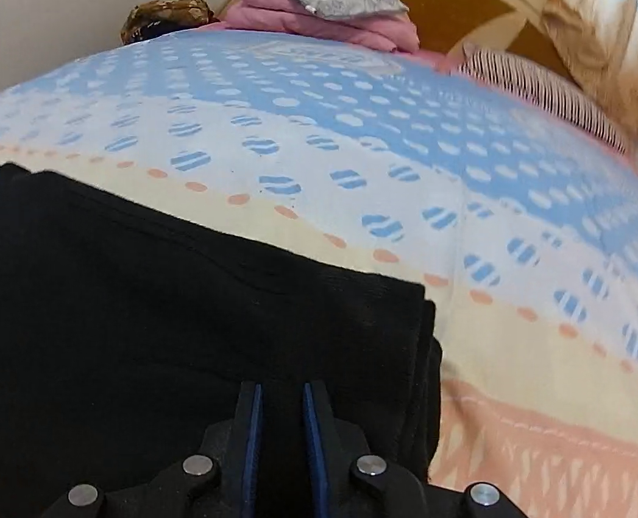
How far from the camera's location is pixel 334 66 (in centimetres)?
61.9

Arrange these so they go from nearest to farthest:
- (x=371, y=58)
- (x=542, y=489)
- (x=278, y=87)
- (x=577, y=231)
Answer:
(x=542, y=489), (x=577, y=231), (x=278, y=87), (x=371, y=58)

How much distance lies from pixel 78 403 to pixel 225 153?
212mm

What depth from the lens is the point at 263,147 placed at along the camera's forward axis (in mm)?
283

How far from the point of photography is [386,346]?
0.13m

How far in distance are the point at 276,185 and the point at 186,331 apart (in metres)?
0.14

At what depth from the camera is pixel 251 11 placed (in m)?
0.94

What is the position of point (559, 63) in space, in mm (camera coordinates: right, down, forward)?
(919, -753, 1059)

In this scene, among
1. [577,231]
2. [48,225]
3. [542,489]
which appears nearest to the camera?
[542,489]

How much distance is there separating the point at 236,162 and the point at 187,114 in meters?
0.12

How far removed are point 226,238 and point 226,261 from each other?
0.01m

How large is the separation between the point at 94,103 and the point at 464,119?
0.49 metres

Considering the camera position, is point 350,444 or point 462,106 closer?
point 350,444

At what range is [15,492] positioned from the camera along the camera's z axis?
0.227 ft

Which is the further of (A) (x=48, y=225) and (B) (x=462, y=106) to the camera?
(B) (x=462, y=106)

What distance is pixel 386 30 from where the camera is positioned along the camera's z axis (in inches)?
37.07

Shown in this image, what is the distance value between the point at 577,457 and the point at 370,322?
121 millimetres

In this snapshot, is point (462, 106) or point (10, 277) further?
point (462, 106)

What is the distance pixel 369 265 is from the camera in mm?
195

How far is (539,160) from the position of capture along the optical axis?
44.9 cm

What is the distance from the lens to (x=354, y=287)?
0.15m

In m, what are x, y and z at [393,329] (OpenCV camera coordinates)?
(0.028, 0.025, 0.135)

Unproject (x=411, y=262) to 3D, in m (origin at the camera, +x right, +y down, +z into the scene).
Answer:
(0.051, 0.001, 0.205)
